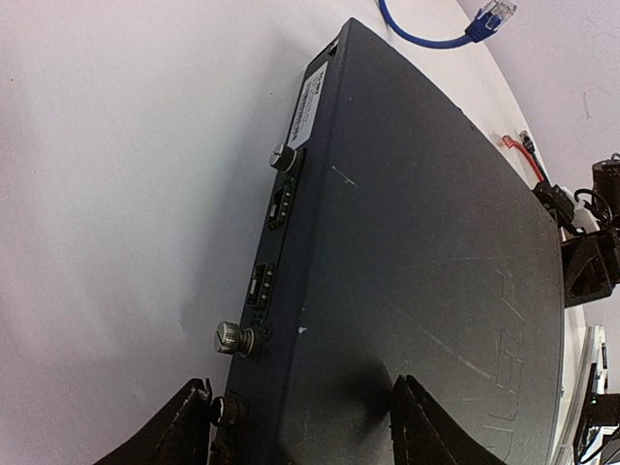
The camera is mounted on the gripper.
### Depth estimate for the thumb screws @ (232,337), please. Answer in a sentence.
The z-distance from the camera to the thumb screws @ (232,337) is 3.7 inches.

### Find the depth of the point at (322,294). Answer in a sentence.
The point at (322,294) appears at a camera distance of 3.6 inches.

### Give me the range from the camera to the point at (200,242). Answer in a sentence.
The estimated depth of the point at (200,242) from the camera is 4.7 inches.

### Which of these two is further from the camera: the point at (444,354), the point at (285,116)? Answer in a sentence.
Given the point at (444,354) and the point at (285,116), the farther one from the lens is the point at (285,116).

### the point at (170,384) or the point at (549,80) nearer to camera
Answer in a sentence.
Between the point at (170,384) and the point at (549,80), the lens is nearest to the point at (170,384).

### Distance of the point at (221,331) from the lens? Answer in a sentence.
The estimated depth of the point at (221,331) from the camera is 3.7 inches.

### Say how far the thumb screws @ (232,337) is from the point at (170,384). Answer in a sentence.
Between the thumb screws @ (232,337) and the point at (170,384), the distance is 1.3 inches.

